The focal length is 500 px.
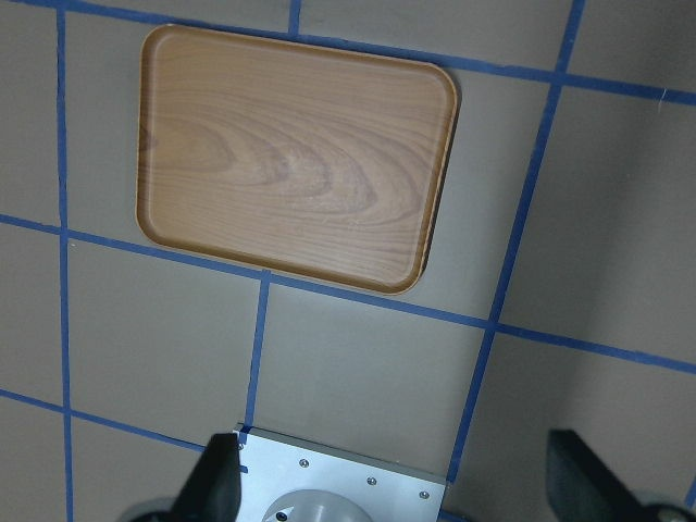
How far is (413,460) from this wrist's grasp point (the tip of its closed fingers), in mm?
442

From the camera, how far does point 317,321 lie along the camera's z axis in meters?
0.54

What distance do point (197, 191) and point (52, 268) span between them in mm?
213

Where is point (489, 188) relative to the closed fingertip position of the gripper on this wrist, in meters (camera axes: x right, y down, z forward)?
(0.116, -0.125, 0.309)

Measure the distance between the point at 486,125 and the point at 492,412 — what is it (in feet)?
0.97

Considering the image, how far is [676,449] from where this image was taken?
506 millimetres

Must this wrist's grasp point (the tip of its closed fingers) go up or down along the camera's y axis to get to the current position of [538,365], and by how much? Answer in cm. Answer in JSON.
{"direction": "down", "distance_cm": 4.9}

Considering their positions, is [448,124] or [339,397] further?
[339,397]

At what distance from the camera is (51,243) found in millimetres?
574

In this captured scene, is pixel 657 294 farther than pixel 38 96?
No

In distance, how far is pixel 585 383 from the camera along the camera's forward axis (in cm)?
50.4

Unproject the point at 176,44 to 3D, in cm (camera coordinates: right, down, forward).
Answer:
(-17.0, -20.9, 48.5)

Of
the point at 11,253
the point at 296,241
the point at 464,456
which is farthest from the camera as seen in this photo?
the point at 11,253

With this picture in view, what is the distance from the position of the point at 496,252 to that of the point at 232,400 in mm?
344

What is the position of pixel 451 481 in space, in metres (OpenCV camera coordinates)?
(0.111, 0.248, 0.564)

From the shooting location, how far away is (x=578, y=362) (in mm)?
500

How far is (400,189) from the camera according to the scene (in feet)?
1.59

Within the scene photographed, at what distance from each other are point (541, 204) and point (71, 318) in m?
0.54

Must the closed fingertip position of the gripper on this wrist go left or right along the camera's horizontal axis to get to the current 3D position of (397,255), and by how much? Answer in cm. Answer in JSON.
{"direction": "right", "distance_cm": 3.3}

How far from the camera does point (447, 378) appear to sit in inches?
20.91

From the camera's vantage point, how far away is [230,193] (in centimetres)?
51.7

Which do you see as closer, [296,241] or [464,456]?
[296,241]

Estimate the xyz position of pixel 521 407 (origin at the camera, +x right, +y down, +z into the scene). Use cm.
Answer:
(17.6, 15.3, 52.4)

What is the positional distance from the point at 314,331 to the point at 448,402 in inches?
6.40

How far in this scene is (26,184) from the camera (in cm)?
55.9

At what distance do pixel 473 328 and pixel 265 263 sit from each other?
225 millimetres

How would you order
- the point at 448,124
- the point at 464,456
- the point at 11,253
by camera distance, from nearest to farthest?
the point at 448,124
the point at 464,456
the point at 11,253
